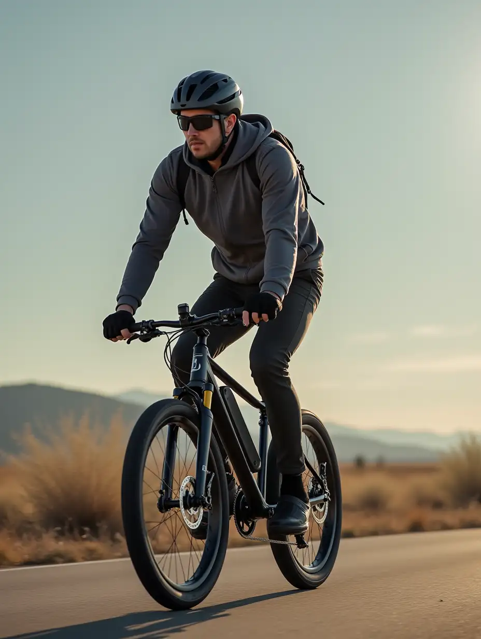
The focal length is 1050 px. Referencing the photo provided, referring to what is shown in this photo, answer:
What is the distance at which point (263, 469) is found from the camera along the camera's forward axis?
5723mm

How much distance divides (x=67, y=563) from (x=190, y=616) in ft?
9.40

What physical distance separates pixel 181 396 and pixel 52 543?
473cm

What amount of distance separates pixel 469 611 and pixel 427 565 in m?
1.91

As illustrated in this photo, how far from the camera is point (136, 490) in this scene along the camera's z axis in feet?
14.5

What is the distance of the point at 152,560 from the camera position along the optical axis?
4477 mm

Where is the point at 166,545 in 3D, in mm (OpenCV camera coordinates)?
(-716, 2172, 10070)

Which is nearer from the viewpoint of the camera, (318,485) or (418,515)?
(318,485)

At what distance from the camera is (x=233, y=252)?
19.1ft

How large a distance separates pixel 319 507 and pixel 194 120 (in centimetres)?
250

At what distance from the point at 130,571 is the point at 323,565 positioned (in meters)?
1.27

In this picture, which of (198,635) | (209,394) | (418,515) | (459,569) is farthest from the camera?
(418,515)

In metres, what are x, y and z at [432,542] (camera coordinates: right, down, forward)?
(1.59, 1.84, 8.65)

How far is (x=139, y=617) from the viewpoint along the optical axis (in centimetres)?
467

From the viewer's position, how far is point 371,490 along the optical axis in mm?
21750

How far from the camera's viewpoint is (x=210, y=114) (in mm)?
5387

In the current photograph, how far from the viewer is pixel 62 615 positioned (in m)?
4.84

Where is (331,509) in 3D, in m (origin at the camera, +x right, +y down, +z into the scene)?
(0.57, 1.20, 6.59)

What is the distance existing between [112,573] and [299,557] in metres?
1.16

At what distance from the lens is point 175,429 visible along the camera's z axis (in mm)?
4918

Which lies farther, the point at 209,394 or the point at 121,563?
the point at 121,563

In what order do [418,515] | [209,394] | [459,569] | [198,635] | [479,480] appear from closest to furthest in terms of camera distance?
[198,635] < [209,394] < [459,569] < [418,515] < [479,480]
